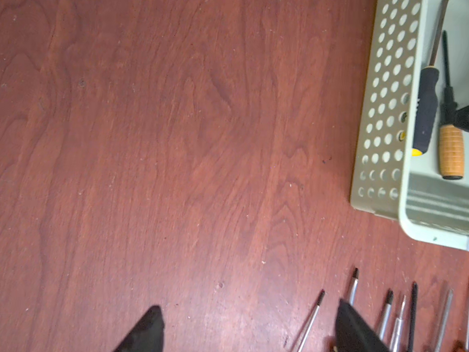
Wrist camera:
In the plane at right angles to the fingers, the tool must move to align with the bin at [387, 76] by 13.0 cm to the right and 3.1 cm up.
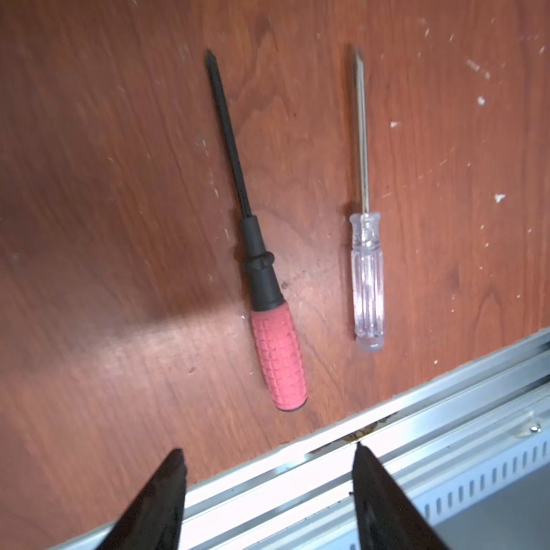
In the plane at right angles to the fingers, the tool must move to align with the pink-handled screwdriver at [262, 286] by 0.5 cm to the left and 1.7 cm up.
